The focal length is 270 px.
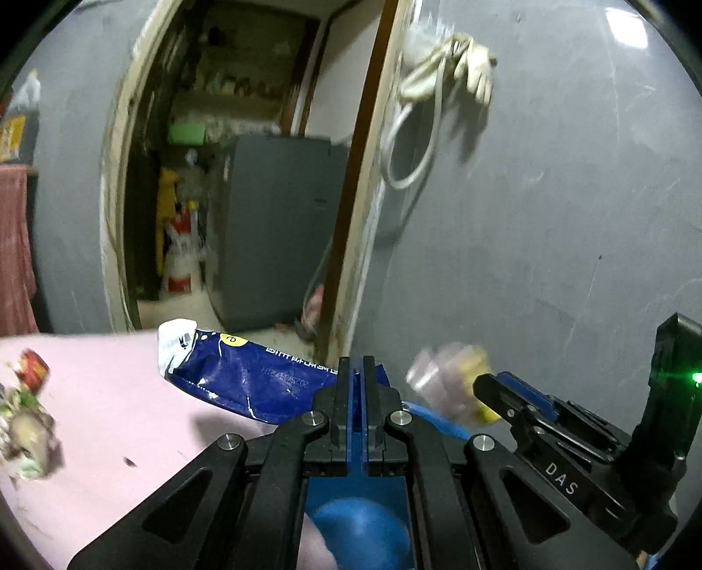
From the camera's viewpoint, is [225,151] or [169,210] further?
[169,210]

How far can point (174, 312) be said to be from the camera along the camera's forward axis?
1149mm

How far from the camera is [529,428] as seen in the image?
100mm

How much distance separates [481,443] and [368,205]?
30.35 inches

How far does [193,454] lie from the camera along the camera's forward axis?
14.2 centimetres

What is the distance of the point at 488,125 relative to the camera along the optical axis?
0.526m

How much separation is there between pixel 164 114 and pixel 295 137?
0.794 m

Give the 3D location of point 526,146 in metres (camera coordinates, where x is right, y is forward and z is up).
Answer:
(0.404, 0.458, 0.345)

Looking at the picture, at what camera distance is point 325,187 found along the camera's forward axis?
1066 mm

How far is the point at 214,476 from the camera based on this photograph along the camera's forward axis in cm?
5.2

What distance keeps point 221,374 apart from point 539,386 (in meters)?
0.633

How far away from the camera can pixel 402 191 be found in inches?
31.05

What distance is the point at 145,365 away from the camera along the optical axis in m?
0.207

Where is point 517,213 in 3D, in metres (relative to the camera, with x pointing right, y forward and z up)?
(0.377, 0.514, 0.187)

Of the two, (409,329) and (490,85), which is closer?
(490,85)

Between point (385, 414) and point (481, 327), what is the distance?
61.9 cm

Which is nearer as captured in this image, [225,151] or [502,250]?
[502,250]
